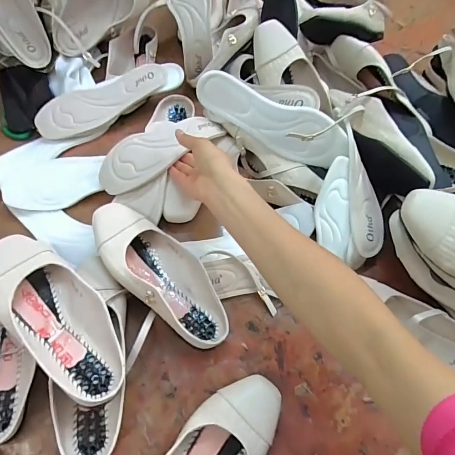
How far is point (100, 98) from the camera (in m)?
0.568
